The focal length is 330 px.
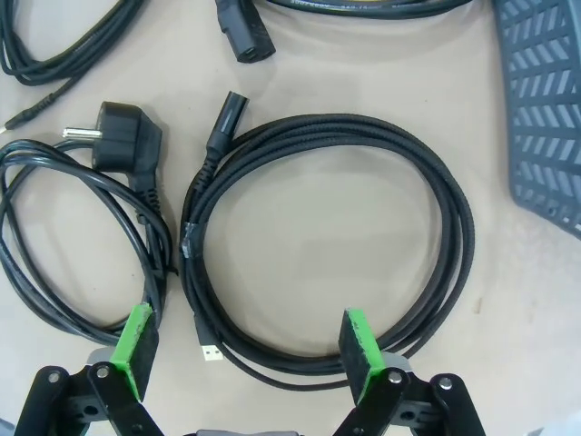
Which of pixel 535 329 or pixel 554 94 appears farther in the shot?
pixel 535 329

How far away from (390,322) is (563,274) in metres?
0.148

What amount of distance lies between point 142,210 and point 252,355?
0.110 metres

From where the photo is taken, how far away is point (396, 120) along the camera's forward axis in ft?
0.551

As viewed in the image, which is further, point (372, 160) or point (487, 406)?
point (487, 406)

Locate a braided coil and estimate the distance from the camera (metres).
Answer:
[462, 238], 0.175 metres

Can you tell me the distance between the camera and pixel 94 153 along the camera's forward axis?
14.4 centimetres

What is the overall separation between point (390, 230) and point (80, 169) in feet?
0.561

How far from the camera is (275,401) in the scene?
0.222 metres

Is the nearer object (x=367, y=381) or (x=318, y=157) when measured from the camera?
(x=367, y=381)

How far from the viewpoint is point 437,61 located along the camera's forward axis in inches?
6.22

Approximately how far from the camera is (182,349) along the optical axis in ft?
0.691

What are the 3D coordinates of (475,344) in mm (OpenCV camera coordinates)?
(135, 87, 206)

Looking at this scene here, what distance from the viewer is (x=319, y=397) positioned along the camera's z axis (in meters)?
0.220

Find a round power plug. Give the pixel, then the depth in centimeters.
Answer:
(128, 136), 14.5 centimeters

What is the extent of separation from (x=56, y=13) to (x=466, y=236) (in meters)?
0.302

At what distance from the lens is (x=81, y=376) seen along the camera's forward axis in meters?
0.084

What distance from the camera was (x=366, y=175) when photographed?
17.7cm

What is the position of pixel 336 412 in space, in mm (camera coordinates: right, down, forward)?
(34, 142, 224)
